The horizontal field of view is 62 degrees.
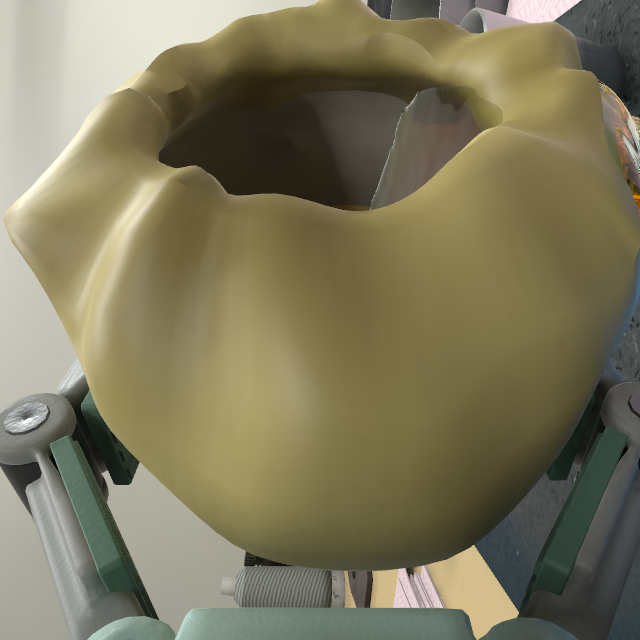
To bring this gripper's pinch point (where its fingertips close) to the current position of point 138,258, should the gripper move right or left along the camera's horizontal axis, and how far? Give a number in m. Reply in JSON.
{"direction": "left", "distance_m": 0.025}

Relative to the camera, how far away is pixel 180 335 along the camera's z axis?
0.06 metres

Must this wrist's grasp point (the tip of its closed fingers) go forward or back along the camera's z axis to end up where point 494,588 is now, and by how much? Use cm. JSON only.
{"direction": "forward", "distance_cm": 14.8}

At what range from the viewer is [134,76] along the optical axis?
0.11 m

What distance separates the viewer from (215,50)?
107mm

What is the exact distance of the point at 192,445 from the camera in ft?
0.20

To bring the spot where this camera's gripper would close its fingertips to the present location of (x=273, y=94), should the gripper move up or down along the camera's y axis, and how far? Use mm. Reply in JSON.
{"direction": "up", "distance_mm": 54}

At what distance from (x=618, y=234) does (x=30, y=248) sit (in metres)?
0.08

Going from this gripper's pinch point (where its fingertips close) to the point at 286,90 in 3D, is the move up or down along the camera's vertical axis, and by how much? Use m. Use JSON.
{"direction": "up", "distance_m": 0.055}

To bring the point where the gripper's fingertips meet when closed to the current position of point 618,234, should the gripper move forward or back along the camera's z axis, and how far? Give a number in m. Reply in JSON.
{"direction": "back", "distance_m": 0.071}

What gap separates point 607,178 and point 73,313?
7.3 cm

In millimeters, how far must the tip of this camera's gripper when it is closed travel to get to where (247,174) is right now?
46

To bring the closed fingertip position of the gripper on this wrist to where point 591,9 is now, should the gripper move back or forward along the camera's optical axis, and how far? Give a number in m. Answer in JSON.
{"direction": "forward", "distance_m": 0.106}

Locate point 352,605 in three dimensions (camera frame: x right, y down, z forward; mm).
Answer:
(37, 327, 610)

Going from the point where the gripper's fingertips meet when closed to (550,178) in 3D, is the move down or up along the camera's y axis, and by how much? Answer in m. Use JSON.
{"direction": "up", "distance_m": 0.020}

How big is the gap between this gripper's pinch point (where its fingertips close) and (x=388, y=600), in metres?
0.42

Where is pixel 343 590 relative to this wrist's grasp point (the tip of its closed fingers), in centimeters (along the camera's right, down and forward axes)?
(2.5, 33.2, 52.1)

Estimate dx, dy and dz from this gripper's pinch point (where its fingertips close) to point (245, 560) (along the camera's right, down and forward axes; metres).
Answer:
(-0.103, 0.319, 0.574)

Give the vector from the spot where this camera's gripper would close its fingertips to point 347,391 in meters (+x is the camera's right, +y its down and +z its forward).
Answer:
(-0.001, 0.005, -0.083)

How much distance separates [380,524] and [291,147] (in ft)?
0.35
